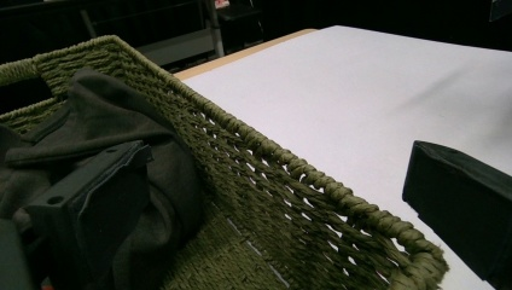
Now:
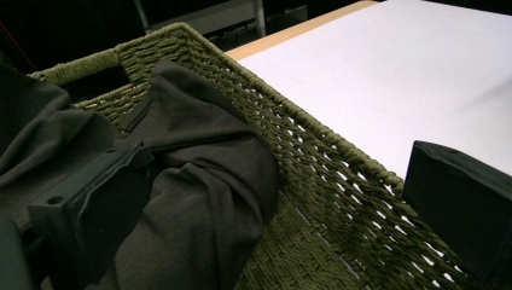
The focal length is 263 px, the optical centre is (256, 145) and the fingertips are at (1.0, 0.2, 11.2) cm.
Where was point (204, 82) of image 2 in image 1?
[127, 90]
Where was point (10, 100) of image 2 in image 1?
out of view
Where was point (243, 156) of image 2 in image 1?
[159, 159]
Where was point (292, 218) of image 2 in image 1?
[222, 228]
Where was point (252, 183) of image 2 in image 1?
[165, 186]
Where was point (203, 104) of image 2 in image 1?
[125, 112]
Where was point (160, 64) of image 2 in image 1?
[79, 72]
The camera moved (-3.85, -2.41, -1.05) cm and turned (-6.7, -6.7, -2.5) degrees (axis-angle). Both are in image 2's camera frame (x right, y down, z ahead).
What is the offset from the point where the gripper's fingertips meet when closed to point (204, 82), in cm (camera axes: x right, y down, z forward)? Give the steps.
Match in image 1: (127, 90)
Lens distortion: small
Corrected for the turn = (127, 90) rotated by (6.7, 6.7, 2.5) degrees = (163, 56)
Shift in x = 163 - 204 = -41 px
Pixels from centre = 163 - 256 = -93 px
Depth = (focal length * move right - pixels from centre * move ahead) / shift = (263 * (-3.85) - (-93) * (-1.05)) / (-41) = (-1012.55 - 97.65) / (-41) = -1110.2 / (-41) = 27.1 cm
Right of the camera = (x - centre x) * depth / focal length = (204 - 256) * 27.1 / 263 = -5.4 cm
Down from the camera = (y - centre y) * depth / focal length = (82 - 145) * 27.1 / 263 = -6.5 cm
From the fingertips = (right, down, depth) - fingertips = (-5.4, -6.5, 27.1) - (1.0, 0.2, 11.2) = (-6.4, -6.7, 15.9) cm
Between the fingers? no
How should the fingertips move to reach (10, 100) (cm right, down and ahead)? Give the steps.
Match in image 1: out of view, so can't triangulate
Depth by eye ≈ 23.5 cm
Right of the camera ≈ -22.2 cm
Down from the camera ≈ -4.0 cm
From the fingertips = (right, down, depth) - fingertips = (-22.2, -4.0, 23.5) - (1.0, 0.2, 11.2) = (-23.2, -4.2, 12.3) cm
Between the fingers? no
